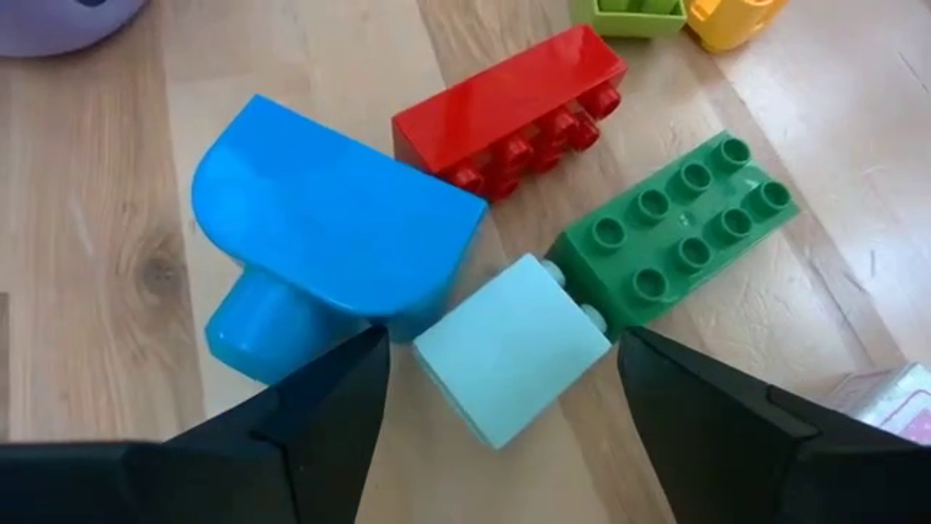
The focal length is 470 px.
> Give me the width of the small light-blue brick at 509,357, please. Answer in a sentence.
From the image, the width of the small light-blue brick at 509,357 is estimated at 3.8 centimeters.
> The green brick at 677,224 vs the blue brick at 328,240, which is nearer the lens? Answer in a sentence.
In this photo, of the green brick at 677,224 and the blue brick at 328,240, the one closer to the camera is the blue brick.
> Give the depth of the red brick at 509,108 relative to the camera. Answer in a sentence.
In camera coordinates, the red brick at 509,108 has a depth of 11.9 centimeters.
